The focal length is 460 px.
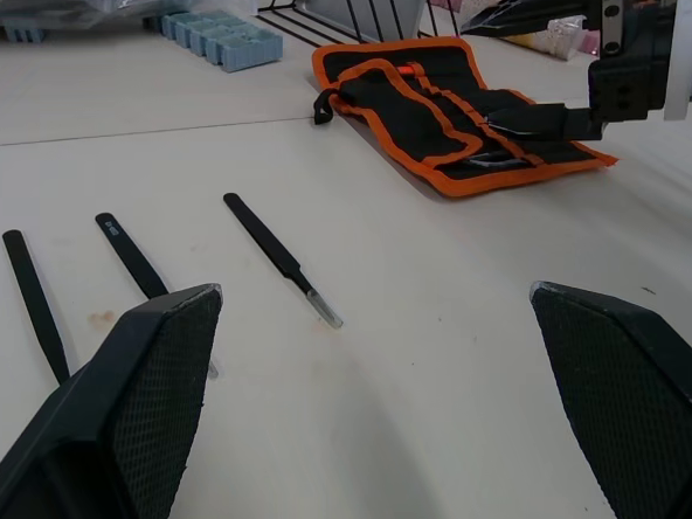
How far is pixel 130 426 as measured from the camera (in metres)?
0.061

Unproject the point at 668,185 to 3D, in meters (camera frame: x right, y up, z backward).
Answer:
(0.232, 0.054, -0.332)

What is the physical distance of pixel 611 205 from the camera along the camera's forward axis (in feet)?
0.991

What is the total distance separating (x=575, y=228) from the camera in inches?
10.89

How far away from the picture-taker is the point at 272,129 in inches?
12.97

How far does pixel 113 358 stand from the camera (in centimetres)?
6.5

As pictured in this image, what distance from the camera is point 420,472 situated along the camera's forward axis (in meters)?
0.154

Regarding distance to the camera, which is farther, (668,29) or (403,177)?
(403,177)

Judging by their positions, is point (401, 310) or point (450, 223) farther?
point (450, 223)

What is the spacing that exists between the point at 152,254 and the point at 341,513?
0.465ft

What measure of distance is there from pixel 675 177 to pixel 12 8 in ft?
1.718

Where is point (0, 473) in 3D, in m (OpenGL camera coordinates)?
(-0.040, -0.025, -0.052)

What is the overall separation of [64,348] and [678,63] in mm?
307

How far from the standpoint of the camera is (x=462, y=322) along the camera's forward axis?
21.0cm

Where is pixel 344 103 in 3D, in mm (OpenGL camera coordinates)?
(-2, 121, -354)

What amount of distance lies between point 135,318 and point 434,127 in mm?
295

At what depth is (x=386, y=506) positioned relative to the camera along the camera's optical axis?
0.145 meters

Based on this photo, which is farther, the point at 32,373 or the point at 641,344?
the point at 32,373

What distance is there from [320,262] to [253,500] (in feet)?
0.377

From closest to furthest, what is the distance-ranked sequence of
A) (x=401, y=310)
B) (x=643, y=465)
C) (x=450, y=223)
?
(x=643, y=465) < (x=401, y=310) < (x=450, y=223)

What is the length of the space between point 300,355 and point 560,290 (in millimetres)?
115

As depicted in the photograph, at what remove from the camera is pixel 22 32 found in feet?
1.262

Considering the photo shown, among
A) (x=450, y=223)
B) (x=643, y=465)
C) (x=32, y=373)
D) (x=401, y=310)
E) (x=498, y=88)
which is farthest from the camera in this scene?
(x=498, y=88)
